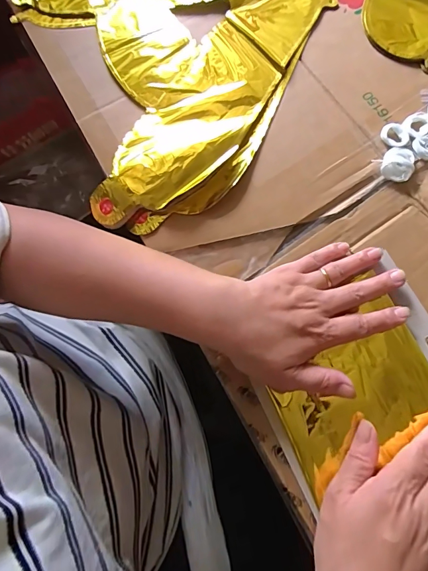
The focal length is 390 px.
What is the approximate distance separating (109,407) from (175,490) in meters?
0.155

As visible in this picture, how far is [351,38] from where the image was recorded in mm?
395

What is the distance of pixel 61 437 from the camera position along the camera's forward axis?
1.153 ft

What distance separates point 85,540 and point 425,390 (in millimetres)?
268

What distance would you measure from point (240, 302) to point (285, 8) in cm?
36.4

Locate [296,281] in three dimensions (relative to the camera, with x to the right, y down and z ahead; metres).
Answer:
(0.071, -0.006, 0.329)

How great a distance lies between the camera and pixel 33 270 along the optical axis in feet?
1.019

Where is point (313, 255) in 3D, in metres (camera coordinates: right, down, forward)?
(0.090, -0.029, 0.344)

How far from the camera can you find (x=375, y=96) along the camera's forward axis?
378mm

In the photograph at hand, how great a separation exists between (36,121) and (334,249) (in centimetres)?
83.7

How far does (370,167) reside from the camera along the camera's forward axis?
363 mm

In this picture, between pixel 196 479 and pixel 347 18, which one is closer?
pixel 347 18

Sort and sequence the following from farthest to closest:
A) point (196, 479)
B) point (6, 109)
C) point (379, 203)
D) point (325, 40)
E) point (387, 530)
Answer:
point (6, 109)
point (196, 479)
point (325, 40)
point (379, 203)
point (387, 530)

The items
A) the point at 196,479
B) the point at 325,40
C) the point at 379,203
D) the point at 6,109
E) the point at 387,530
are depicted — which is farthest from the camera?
the point at 6,109

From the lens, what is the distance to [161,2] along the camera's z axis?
422 mm

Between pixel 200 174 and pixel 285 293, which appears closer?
pixel 285 293

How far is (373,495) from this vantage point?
293 mm

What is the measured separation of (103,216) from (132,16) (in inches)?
10.02

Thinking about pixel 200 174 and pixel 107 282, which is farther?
pixel 200 174

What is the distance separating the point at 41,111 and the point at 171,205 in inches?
27.28

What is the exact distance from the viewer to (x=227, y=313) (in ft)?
0.998

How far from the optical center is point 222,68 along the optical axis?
394mm

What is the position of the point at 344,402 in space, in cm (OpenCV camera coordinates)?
(10.9, 9.1, 33.3)
